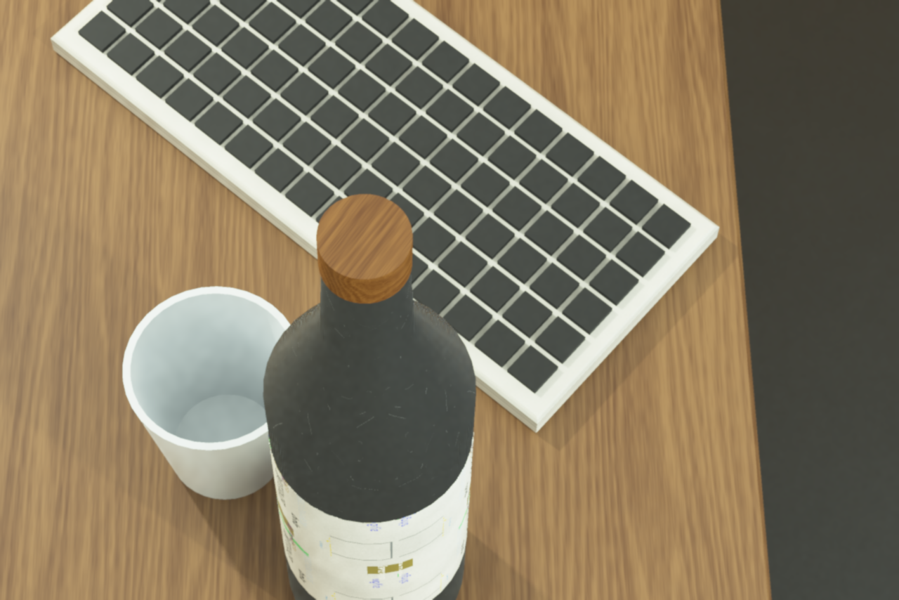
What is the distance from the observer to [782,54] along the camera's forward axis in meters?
2.10

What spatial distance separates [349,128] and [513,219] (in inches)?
3.55

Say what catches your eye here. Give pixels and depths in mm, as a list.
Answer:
- keyboard (422, 139): 1046 mm

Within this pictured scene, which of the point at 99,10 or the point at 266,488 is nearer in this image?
the point at 266,488

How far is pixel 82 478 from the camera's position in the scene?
98.7cm

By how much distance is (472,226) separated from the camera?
3.377 feet

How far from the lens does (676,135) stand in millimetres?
1069

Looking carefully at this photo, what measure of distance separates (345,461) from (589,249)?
27.2 cm

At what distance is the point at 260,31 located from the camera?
1.07 m

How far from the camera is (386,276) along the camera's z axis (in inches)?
27.46

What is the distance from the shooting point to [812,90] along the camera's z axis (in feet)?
6.83

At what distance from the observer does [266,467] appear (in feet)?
3.15

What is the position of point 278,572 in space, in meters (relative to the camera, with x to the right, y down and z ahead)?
(-0.073, 0.117, 0.969)

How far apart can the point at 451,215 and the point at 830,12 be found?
3.838 ft

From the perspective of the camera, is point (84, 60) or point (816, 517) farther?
point (816, 517)

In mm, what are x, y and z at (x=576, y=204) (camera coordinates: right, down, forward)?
(58, -43, 1032)

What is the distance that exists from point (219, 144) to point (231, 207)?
30 mm
